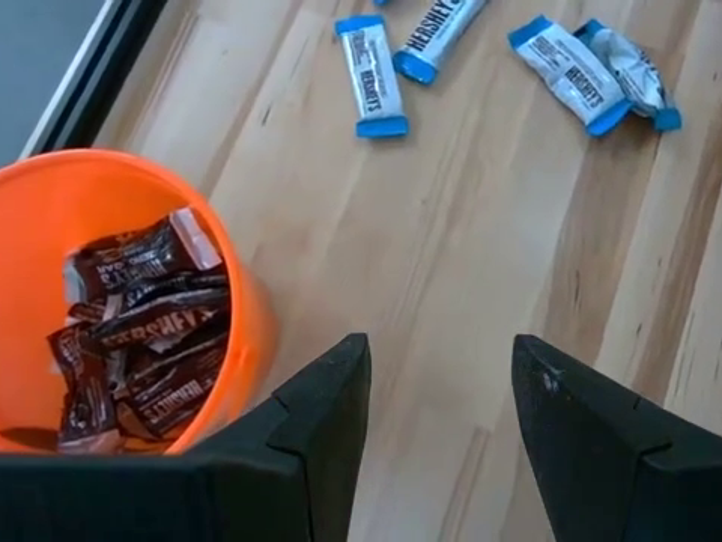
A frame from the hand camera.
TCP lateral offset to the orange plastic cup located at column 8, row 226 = left 19.2 cm
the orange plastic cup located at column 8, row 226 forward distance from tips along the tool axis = 11.9 cm
